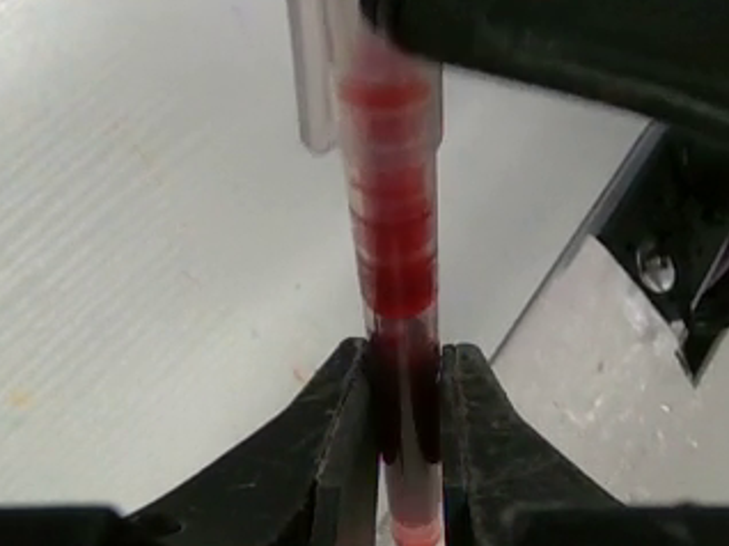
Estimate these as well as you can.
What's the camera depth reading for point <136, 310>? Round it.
0.35 m
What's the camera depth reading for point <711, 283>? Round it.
0.52 m
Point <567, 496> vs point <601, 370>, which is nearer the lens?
point <567, 496>
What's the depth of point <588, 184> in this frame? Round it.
0.48 m
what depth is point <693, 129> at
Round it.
0.09 m
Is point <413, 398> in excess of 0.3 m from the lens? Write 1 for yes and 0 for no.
0
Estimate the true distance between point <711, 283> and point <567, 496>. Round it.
0.48 m
